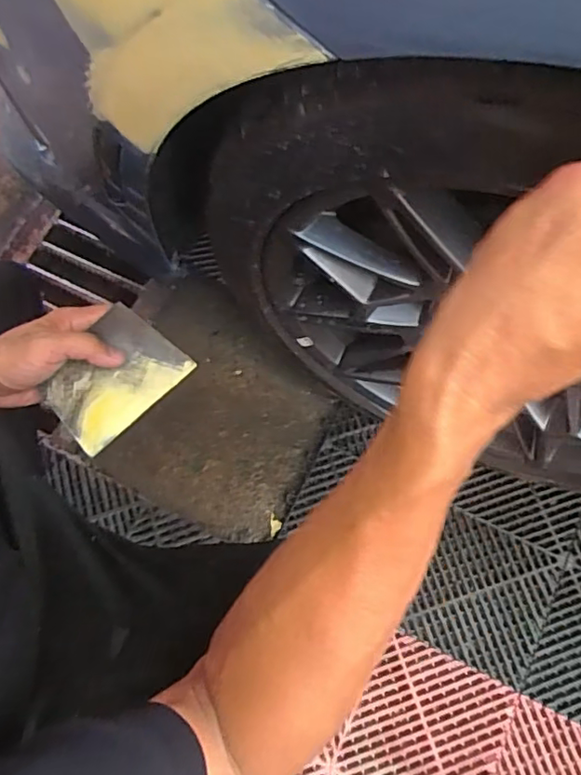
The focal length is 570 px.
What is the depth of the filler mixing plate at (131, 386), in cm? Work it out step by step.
Edge pixels: (62, 425), (162, 334)
Actual span ≈ 12.1 cm
Span in pixels = √((162 − 62)² + (425 − 334)²) = 135 px
Depth = focal length × actual span ÷ span in pixels = 570 × 12.1 ÷ 135 = 51.1 cm
